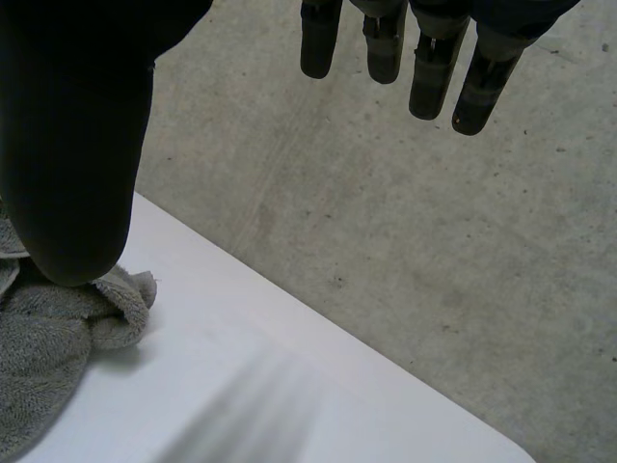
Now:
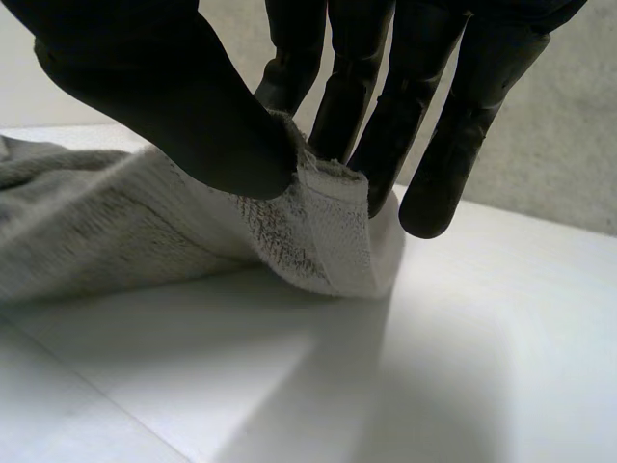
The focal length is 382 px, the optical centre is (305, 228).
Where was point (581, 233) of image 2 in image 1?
[391, 369]
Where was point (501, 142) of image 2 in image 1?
[359, 281]
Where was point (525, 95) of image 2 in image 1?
[384, 254]
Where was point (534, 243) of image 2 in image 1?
[356, 377]
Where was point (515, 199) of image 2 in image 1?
[357, 326]
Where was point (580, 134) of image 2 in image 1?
[410, 296]
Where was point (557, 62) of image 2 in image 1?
[409, 241]
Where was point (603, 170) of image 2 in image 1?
[418, 326]
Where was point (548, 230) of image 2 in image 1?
[370, 362]
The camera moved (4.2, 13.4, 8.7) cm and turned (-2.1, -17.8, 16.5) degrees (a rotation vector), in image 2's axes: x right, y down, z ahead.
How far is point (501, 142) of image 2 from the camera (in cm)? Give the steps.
In image 1: (359, 281)
Lens distortion: small
Corrected for the turn = (359, 281) rotated by (2.1, 17.8, -16.5) degrees = (501, 234)
Parallax in y = 234 - 142 = 92 px
Pixels from centre = 234 - 228 = 6 px
Depth = (focal length * move down - pixels from centre * move ahead) / parallax = (382 * 13.4 - 6 * 8.7) / 92 = (5118.8 - 52.2) / 92 = 5066.6 / 92 = 55.1 cm
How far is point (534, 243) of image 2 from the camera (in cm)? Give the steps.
In image 1: (356, 377)
Lens distortion: small
Corrected for the turn = (356, 377) rotated by (2.1, 17.8, -16.5) degrees = (528, 336)
Parallax in y = 336 - 243 = 93 px
Pixels from centre = 336 - 228 = 108 px
Depth = (focal length * move down - pixels from centre * move ahead) / parallax = (382 * 13.4 - 108 * 8.7) / 93 = (5118.8 - 939.6) / 93 = 4179.2 / 93 = 44.9 cm
